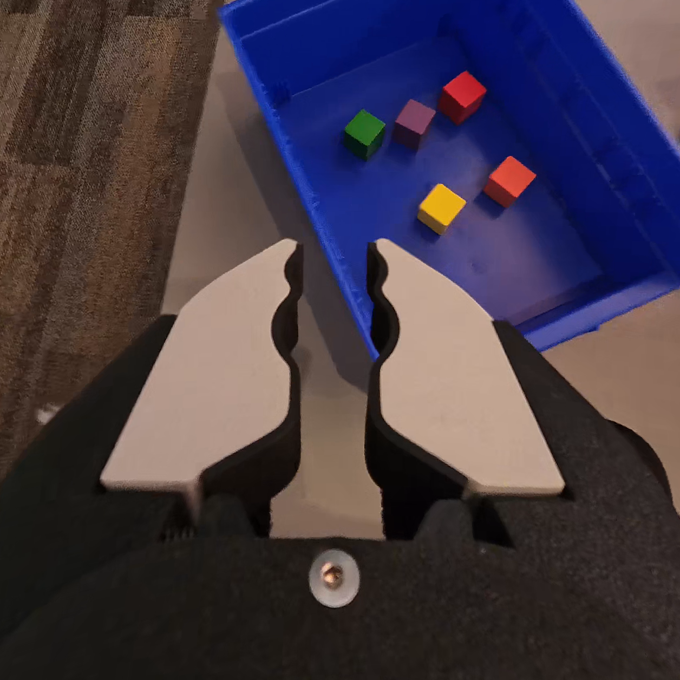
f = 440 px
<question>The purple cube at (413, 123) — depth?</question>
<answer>The purple cube at (413, 123) lies at roughly 32.7 cm from the camera.</answer>
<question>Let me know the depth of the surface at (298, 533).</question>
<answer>The surface at (298, 533) appears at a camera distance of 33.6 cm.</answer>
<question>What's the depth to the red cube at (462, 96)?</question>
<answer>The camera sees the red cube at (462, 96) at a depth of 32.5 cm.</answer>
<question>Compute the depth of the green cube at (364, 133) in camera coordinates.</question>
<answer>The estimated depth of the green cube at (364, 133) from the camera is 32.9 cm.</answer>
